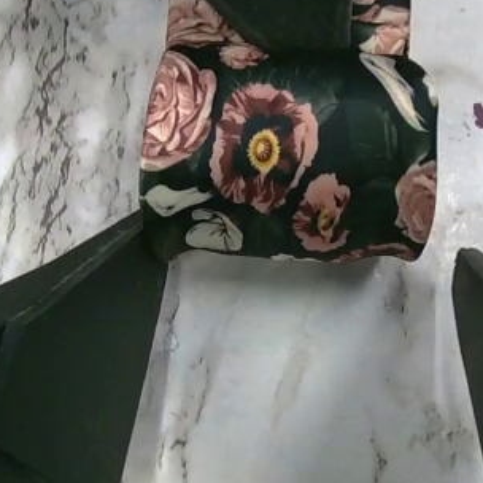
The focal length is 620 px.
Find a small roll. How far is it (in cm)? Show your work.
Position in the image: (280, 156)
Edges: (144, 149), (436, 154)
Size in pixels = √((436 − 144)² + (154 − 149)²) = 292 px
Real size ≈ 6.4 cm
Depth = focal length × real size / size in pixels = 620 × 6.4 / 292 = 13.6 cm
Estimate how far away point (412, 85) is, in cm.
14.3
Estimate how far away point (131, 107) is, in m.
0.17
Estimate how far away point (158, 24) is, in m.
0.17
